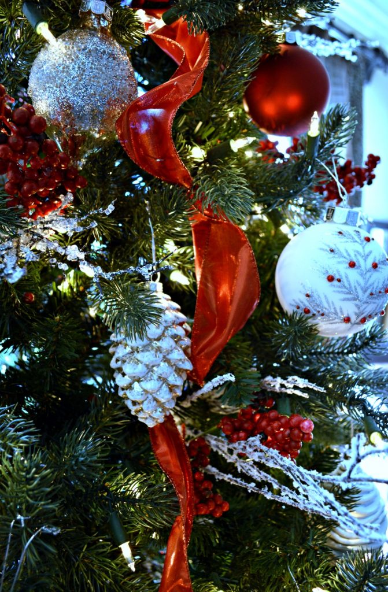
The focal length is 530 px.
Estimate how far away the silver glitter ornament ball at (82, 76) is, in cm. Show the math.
Opposite edges: (82, 0), (82, 134)
Physical size ≈ 11.7 cm
Size in the image = 134 − 0 = 134 px
Depth = focal length × physical size ÷ size in the image = 530 × 11.7 ÷ 134 = 46.3 cm
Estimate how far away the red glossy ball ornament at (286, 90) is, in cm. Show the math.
Opposite edges: (286, 43), (286, 136)
Physical size ≈ 11.2 cm
Size in the image = 136 − 43 = 93 px
Depth = focal length × physical size ÷ size in the image = 530 × 11.2 ÷ 93 = 63.8 cm
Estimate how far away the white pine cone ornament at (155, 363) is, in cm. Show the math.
Opposite edges: (150, 282), (150, 427)
Physical size ≈ 12.8 cm
Size in the image = 427 − 282 = 145 px
Depth = focal length × physical size ÷ size in the image = 530 × 12.8 ÷ 145 = 46.8 cm
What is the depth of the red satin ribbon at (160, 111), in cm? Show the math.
Opposite edges: (179, 18), (157, 178)
Physical size ≈ 14.3 cm
Size in the image = √((179 − 157)² + (178 − 18)²) = 162 px
Depth = focal length × physical size ÷ size in the image = 530 × 14.3 ÷ 162 = 46.8 cm
